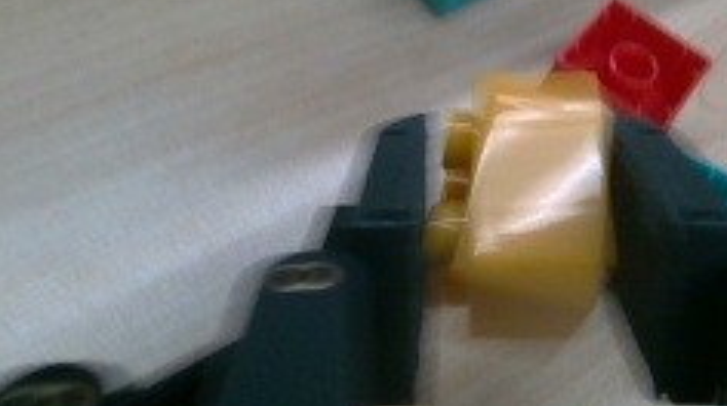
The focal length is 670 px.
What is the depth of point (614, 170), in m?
0.096
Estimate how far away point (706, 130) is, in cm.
19.1
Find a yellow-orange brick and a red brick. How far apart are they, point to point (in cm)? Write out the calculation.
Yellow-orange brick: at (534, 204), depth ≈ 9.1 cm
Red brick: at (633, 59), depth ≈ 17.3 cm
Offset in the image plane ≈ 4.6 cm
Depth offset = 17.3 - 9.1 = 8.2 cm
Distance = sqrt(offset in the image plane^2 + depth offset^2) = sqrt(4.6^2 + 8.2^2) = 9.4 cm
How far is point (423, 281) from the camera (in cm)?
8.2
